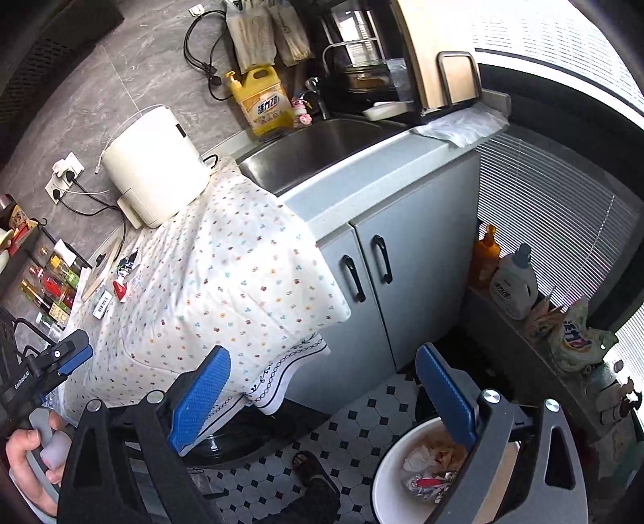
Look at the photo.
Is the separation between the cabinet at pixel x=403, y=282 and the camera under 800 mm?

yes

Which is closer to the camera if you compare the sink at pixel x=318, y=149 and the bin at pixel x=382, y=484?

bin

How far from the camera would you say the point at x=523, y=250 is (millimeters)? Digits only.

477

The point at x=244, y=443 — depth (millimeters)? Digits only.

678

